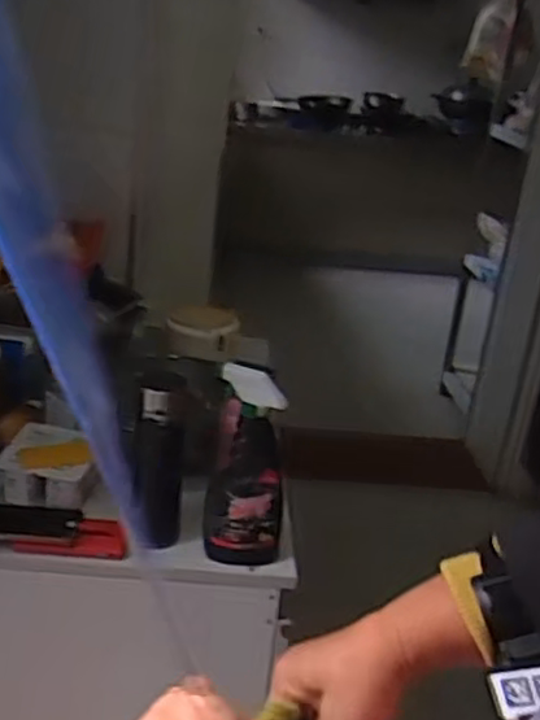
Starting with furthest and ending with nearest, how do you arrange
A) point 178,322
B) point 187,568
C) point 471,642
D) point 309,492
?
1. point 309,492
2. point 178,322
3. point 187,568
4. point 471,642

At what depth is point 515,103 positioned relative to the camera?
268.8cm

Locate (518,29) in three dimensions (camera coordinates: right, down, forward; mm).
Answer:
(817, -1097, 2607)

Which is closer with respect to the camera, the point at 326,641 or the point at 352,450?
the point at 326,641

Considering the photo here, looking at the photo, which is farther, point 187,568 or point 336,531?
point 336,531

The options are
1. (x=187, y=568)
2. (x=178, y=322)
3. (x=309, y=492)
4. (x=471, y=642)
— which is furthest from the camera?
(x=309, y=492)

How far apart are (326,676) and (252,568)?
0.497 m

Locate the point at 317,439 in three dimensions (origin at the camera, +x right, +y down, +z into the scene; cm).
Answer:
(15.0, 25.7, 261.3)

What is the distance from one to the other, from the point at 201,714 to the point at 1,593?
2.142 feet

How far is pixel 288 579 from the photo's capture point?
1.006 m

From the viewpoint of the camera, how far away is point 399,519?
268.8cm

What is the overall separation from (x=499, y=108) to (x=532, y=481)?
1252 mm

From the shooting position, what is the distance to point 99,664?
3.545ft

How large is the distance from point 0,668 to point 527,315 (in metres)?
1.873

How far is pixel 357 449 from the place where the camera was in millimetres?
2640

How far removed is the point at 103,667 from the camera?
42.57 inches

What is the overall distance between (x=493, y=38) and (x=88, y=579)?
239.0 cm

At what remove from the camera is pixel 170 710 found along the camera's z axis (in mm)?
441

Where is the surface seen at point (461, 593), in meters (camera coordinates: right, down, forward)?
(0.117, 0.144, 0.507)

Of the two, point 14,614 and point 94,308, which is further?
point 94,308

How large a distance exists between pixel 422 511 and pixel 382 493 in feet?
0.526

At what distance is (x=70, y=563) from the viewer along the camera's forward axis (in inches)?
38.82

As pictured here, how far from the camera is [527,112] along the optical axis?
8.800ft
